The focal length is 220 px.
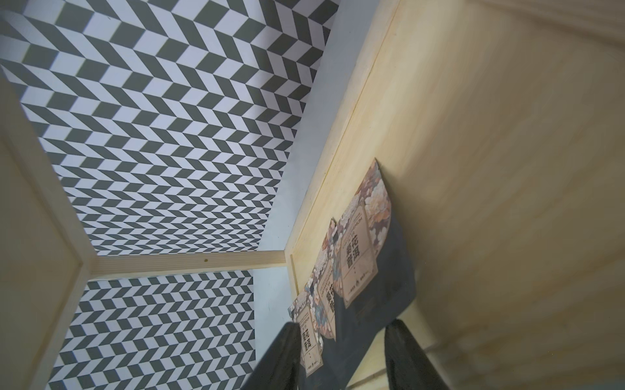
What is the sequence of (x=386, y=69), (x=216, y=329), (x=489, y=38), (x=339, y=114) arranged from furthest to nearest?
(x=216, y=329) > (x=339, y=114) > (x=386, y=69) > (x=489, y=38)

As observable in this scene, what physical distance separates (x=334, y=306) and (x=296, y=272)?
0.12 metres

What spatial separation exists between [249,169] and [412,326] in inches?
15.85

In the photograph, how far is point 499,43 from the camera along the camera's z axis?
0.08 metres

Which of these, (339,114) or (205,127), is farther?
(205,127)

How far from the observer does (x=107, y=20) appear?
0.760ft

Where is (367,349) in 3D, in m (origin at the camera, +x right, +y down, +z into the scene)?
(0.022, 0.076, 0.121)

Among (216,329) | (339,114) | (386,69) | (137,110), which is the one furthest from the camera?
(216,329)

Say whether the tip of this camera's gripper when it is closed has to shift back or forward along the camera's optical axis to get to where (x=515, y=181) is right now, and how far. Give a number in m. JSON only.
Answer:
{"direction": "back", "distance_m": 0.025}

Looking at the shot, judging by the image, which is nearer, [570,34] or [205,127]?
[570,34]

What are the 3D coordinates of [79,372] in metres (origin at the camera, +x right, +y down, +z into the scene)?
(-0.540, 0.339, 0.472)

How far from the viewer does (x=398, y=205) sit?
4.59 inches

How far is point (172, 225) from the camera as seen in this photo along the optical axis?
51.9 centimetres

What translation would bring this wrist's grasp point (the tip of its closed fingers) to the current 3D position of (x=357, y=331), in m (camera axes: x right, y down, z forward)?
(0.016, 0.019, 0.031)

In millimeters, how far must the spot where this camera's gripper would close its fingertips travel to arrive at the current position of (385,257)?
40

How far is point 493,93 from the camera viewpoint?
0.255ft

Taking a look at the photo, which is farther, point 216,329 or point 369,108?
point 216,329

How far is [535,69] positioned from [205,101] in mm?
363

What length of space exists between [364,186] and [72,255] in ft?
0.76

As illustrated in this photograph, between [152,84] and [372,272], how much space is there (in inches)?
13.97

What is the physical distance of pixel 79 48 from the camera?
244 mm

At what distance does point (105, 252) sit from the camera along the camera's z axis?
1.756 feet

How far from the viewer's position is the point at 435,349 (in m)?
0.10

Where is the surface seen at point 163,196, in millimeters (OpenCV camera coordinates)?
(-337, -13, 444)

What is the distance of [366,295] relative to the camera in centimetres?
11.8

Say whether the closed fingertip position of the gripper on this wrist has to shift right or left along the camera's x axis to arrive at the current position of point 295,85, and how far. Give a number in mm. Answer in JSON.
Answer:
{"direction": "left", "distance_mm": 50}

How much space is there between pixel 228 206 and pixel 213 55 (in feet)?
1.03
